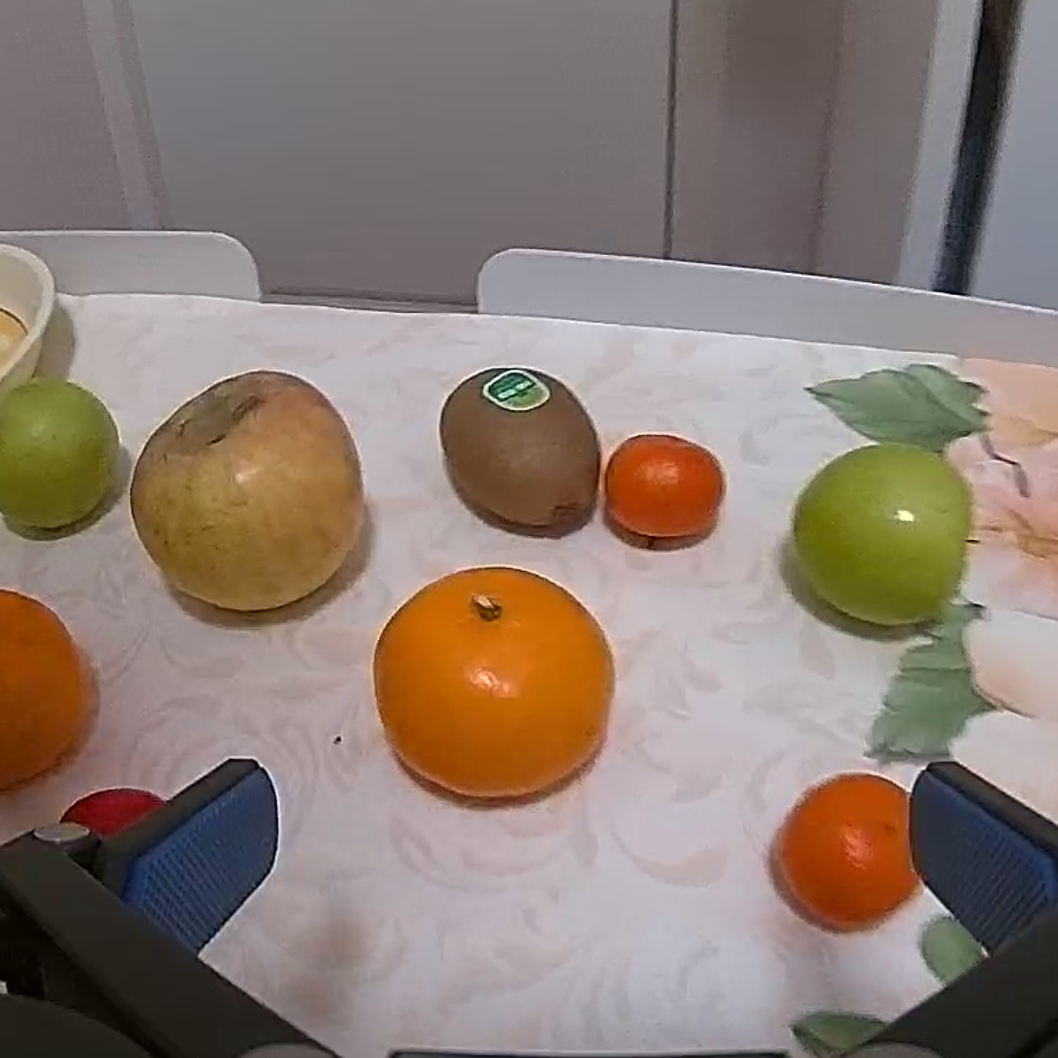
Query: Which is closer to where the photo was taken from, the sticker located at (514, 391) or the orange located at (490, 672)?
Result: the orange
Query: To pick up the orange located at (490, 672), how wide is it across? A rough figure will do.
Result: 0.06 m
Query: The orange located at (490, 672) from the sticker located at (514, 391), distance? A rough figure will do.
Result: 0.12 m
